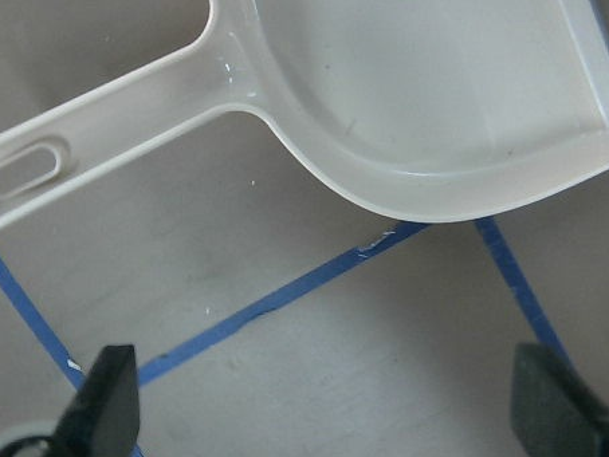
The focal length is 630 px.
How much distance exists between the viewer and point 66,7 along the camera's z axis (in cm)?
31.3

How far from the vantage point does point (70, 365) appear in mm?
361

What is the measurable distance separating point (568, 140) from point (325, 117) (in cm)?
12.5

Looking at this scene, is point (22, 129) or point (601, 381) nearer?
point (22, 129)

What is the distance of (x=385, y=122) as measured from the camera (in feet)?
1.072

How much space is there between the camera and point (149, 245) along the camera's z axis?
0.345 metres

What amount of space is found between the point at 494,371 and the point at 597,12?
20.0 centimetres

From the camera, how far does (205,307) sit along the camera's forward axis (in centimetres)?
35.4

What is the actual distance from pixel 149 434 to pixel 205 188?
0.505 feet

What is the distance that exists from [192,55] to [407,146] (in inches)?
4.74

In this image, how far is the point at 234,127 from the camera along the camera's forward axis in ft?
1.082

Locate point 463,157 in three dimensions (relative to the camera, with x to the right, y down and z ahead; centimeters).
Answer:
(8.3, -3.7, 33.1)

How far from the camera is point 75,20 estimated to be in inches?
12.41

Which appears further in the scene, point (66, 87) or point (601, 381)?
point (601, 381)

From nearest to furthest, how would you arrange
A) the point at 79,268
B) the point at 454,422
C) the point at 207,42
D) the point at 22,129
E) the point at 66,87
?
the point at 22,129
the point at 207,42
the point at 66,87
the point at 79,268
the point at 454,422

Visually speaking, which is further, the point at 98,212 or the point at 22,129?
the point at 98,212

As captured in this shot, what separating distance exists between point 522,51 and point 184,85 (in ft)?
0.553

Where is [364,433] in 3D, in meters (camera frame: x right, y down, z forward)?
(0.035, 0.121, 0.374)

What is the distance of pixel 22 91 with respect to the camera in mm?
324

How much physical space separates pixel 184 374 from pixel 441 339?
149 millimetres

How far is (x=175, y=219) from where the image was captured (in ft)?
1.121

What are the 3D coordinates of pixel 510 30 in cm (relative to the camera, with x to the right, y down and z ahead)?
(10.2, -9.9, 31.4)

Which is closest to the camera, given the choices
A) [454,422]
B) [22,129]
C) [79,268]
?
[22,129]
